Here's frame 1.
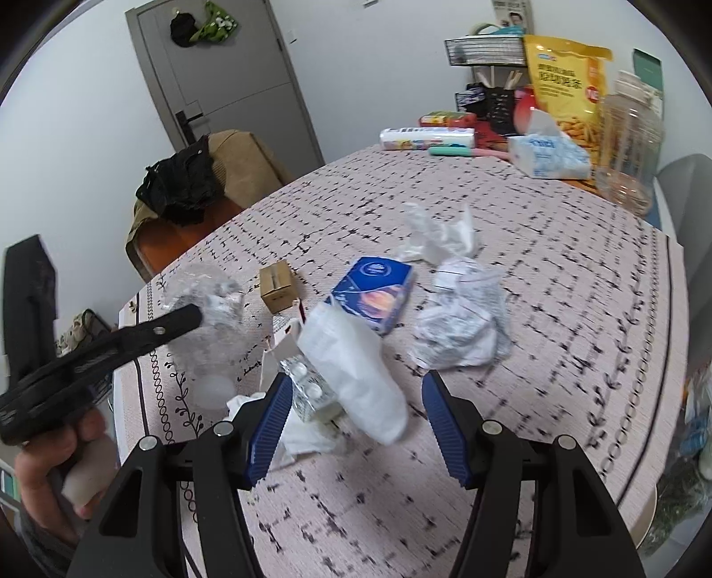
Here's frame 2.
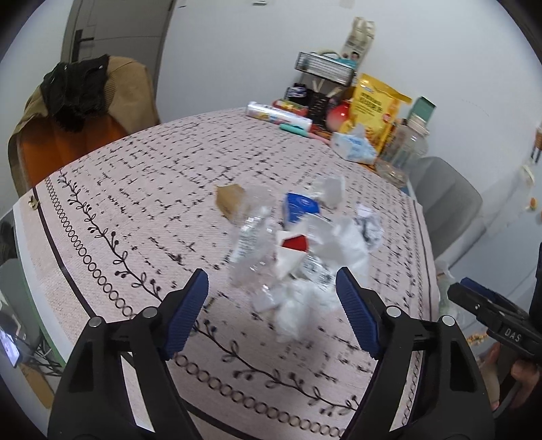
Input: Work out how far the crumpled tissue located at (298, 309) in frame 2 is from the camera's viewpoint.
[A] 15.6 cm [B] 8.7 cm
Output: A
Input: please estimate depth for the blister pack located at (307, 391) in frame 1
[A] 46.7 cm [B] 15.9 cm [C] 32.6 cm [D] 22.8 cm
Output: B
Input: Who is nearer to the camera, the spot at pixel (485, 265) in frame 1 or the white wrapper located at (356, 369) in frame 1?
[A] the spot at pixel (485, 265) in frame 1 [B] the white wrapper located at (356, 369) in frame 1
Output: B
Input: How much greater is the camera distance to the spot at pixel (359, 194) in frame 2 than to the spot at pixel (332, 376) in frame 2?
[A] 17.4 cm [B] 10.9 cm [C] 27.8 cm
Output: C
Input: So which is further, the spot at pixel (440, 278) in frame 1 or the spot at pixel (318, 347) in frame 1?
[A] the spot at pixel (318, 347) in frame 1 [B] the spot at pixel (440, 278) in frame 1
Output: B
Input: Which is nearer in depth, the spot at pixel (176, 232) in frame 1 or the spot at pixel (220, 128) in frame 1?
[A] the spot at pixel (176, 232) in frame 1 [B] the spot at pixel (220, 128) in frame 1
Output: A
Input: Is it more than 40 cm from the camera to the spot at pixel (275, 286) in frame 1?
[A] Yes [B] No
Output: B
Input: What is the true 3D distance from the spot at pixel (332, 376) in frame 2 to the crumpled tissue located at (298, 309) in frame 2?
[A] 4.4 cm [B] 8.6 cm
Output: B
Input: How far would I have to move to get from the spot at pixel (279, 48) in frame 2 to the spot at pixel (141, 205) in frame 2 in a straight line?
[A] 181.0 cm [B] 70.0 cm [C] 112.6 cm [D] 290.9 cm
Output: C
